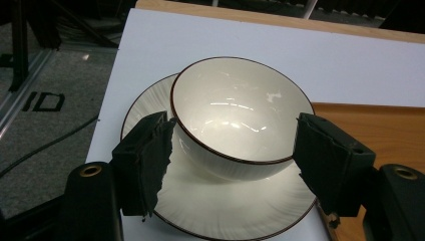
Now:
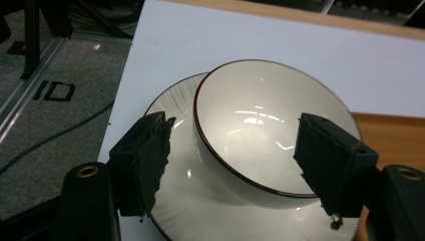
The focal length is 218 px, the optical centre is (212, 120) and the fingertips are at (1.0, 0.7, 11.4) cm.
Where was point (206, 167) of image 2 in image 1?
[190, 156]
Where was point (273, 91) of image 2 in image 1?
[241, 83]
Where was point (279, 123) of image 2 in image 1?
[248, 110]
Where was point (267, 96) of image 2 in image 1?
[236, 88]
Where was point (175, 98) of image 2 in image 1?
[159, 96]
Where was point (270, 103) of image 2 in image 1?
[239, 95]
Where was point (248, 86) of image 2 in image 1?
[219, 80]
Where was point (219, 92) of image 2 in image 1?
[193, 87]
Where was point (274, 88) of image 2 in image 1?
[242, 80]
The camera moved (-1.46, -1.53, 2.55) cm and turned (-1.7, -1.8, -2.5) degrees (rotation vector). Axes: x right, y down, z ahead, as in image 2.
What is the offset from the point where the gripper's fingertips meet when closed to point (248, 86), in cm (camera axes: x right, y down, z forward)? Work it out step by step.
In image 1: (219, 80)
Lens distortion: small
With the camera's turn undone = (219, 80) rotated by (1.7, 1.8, 2.5) degrees = (228, 74)
Shift in x = 228 - 248 = -20 px
Pixels from centre = 228 - 212 = 16 px
Depth = (focal length * move right - pixels from centre * move ahead) / shift = (218 * (-1.46) - 16 * 2.55) / (-20) = (-318.28 - 40.8) / (-20) = -359.08 / (-20) = 18.0 cm
Right of the camera = (x - centre x) * depth / focal length = (248 - 212) * 18.0 / 218 = 3.0 cm
Down from the camera = (y - centre y) * depth / focal length = (86 - 120) * 18.0 / 218 = -2.8 cm
From the fingertips = (right, down, depth) - fingertips = (3.0, -2.8, 18.0) - (1.0, 0.7, 11.4) = (2.0, -3.5, 6.6) cm
Is that point where the fingertips would close? no
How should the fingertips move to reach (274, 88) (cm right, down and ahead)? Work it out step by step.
In image 1: (242, 80)
Lens distortion: small
With the camera's turn undone = (242, 80) rotated by (1.7, 1.8, 2.5) degrees = (251, 75)
Shift in x = 251 - 274 = -23 px
Pixels from centre = 251 - 212 = 39 px
Depth = (focal length * move right - pixels from centre * move ahead) / shift = (218 * (-1.46) - 39 * 2.55) / (-23) = (-318.28 - 99.45) / (-23) = -417.73 / (-23) = 18.2 cm
Right of the camera = (x - centre x) * depth / focal length = (274 - 212) * 18.2 / 218 = 5.2 cm
Down from the camera = (y - centre y) * depth / focal length = (88 - 120) * 18.2 / 218 = -2.7 cm
From the fingertips = (right, down, depth) - fingertips = (5.2, -2.7, 18.2) - (1.0, 0.7, 11.4) = (4.2, -3.4, 6.8) cm
Is that point where the fingertips would close? no
